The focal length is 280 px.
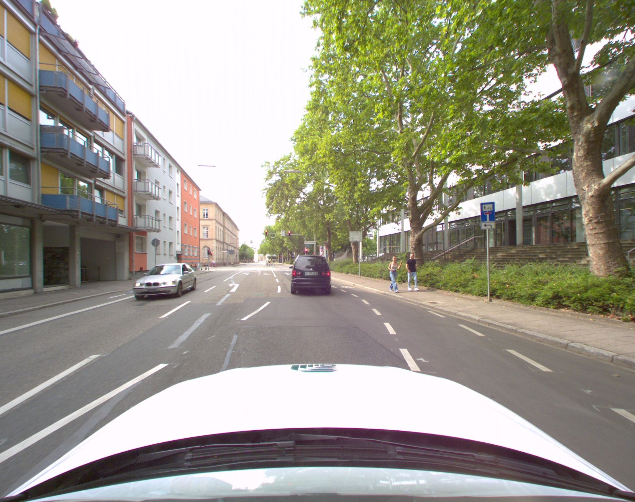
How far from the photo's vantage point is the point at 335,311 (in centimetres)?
807

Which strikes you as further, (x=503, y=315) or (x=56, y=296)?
(x=56, y=296)

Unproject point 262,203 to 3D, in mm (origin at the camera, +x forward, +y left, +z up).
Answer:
(34492, 6895, 5774)

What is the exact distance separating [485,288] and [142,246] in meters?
24.5

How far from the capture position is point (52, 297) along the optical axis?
437 inches

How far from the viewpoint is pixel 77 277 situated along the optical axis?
14640 millimetres

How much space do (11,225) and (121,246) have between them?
896cm

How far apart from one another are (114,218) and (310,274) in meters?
12.8

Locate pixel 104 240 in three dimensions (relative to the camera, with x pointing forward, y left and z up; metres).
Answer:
(18.51, 14.52, 0.68)

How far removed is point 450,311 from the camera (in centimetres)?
829

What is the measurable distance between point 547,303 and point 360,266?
50.9 ft

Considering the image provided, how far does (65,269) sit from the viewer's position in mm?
14454

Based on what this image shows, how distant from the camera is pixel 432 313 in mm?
8045

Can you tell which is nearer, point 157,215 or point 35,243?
point 35,243

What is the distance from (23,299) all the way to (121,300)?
3.48 m

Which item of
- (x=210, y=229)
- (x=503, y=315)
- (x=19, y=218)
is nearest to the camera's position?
(x=503, y=315)

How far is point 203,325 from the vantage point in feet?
20.8

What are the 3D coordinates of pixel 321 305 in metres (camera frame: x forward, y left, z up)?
(8.93, -0.12, -1.75)

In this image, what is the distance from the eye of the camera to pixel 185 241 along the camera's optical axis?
34.9 meters

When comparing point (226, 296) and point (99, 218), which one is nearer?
point (226, 296)

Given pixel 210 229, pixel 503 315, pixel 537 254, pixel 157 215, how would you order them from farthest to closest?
pixel 210 229
pixel 157 215
pixel 537 254
pixel 503 315

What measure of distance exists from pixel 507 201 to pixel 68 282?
3140 cm

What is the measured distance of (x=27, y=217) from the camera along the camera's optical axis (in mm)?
11692
